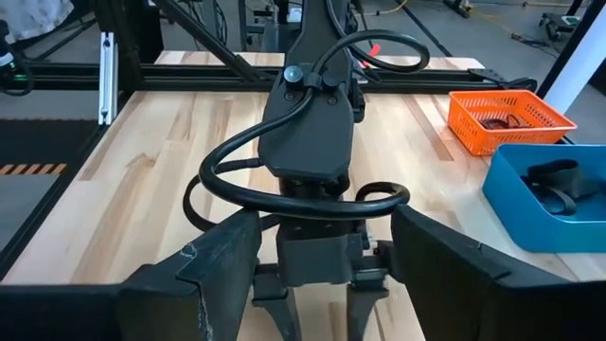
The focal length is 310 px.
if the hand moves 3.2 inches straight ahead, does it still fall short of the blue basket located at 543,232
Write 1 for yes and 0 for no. 1
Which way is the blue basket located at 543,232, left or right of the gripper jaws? The blue basket located at 543,232? right.
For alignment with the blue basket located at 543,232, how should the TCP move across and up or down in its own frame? Shift 9.6 inches to the right and 4.8 inches down.
